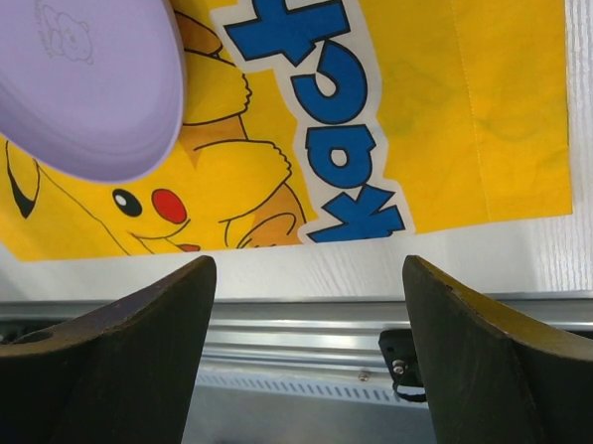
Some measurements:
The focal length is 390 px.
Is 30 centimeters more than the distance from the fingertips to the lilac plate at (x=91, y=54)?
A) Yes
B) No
A
